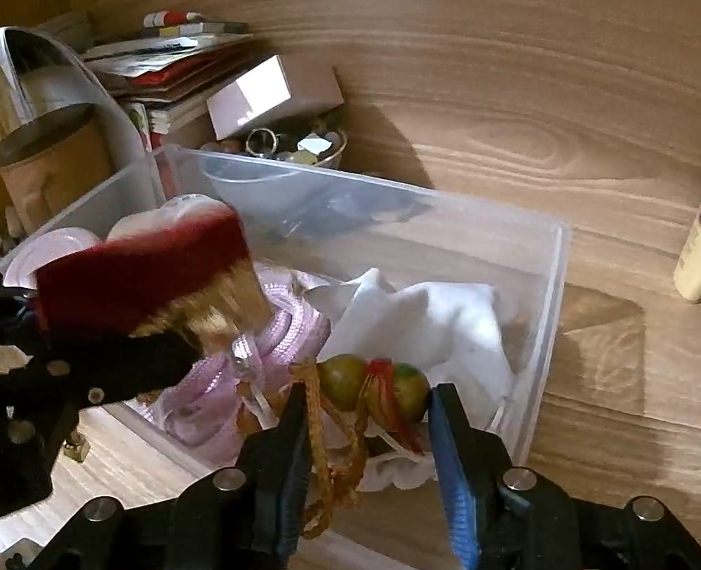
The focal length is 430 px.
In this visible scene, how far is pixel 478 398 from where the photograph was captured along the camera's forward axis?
14.4 cm

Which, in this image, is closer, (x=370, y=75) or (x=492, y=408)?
(x=492, y=408)

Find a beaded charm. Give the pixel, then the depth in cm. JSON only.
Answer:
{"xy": [373, 383], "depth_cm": 11.2}

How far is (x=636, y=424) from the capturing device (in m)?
0.171

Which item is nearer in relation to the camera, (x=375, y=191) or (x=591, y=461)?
(x=591, y=461)

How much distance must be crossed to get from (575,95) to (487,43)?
67 millimetres

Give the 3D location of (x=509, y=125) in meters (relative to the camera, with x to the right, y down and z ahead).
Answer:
(0.108, -0.111, 0.271)

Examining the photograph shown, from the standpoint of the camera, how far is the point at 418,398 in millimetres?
110

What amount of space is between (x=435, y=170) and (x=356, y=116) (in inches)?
2.94

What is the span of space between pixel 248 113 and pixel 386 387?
225mm

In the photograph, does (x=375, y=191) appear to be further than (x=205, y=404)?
Yes

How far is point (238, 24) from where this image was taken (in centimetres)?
29.7

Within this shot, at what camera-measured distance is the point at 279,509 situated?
71 mm

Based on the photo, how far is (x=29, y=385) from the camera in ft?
0.264

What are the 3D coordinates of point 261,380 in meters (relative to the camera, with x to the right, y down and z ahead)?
(-0.031, 0.033, 0.144)

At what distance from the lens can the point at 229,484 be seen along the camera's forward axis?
74 mm

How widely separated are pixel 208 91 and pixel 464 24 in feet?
0.608

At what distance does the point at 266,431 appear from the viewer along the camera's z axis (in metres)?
0.094
